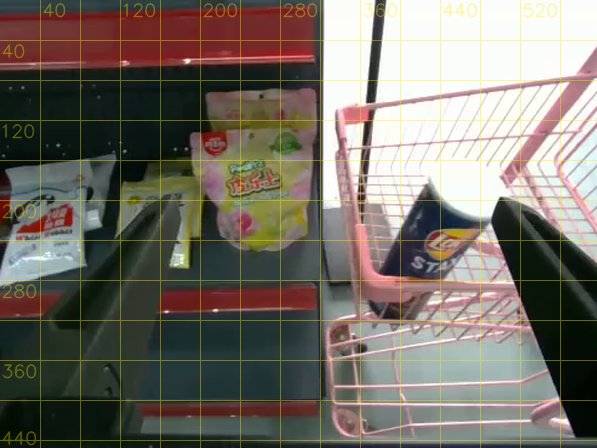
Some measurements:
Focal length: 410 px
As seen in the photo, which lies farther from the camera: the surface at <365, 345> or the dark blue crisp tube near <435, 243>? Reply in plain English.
The surface at <365, 345>, by depth.

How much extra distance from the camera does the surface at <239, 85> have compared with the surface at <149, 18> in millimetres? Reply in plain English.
That's about 375 millimetres.

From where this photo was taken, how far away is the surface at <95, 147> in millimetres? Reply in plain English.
The surface at <95, 147> sits about 780 millimetres away.

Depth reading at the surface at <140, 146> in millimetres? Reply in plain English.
The surface at <140, 146> sits about 782 millimetres away.

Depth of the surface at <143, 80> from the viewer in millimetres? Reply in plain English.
Approximately 676 millimetres.

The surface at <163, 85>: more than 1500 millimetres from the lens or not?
no

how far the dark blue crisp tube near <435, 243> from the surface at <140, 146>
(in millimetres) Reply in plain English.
Just about 626 millimetres.

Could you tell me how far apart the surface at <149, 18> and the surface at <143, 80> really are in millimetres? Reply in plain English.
Around 405 millimetres.

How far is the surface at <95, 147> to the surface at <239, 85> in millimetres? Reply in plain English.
The distance is about 318 millimetres.

